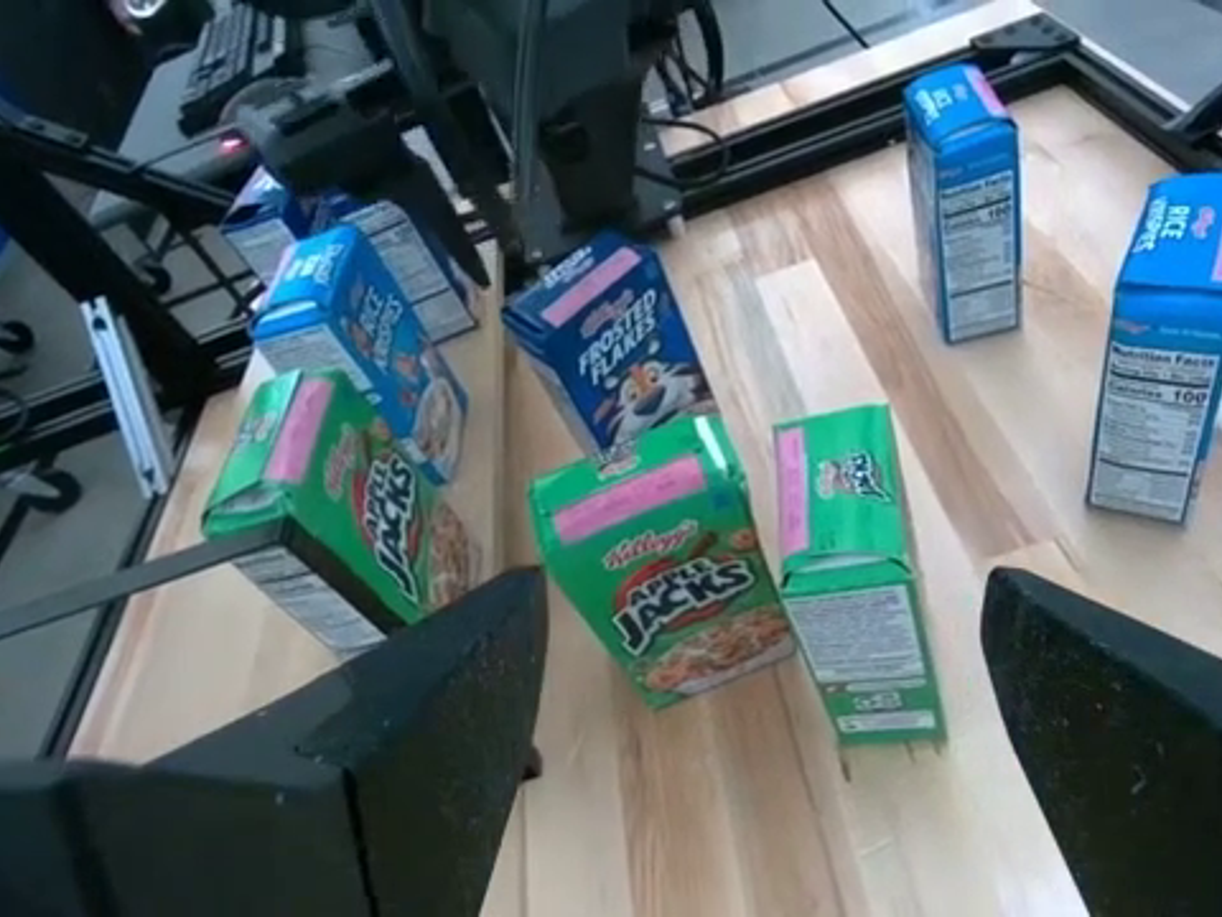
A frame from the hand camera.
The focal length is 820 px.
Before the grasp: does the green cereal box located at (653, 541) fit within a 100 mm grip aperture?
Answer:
yep
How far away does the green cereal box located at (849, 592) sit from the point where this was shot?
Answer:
251 mm
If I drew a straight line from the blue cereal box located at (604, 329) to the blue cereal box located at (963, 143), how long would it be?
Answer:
190 mm
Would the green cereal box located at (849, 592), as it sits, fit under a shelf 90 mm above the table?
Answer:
nope
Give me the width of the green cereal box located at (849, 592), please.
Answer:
40 mm
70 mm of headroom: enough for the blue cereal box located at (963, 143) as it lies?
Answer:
nope
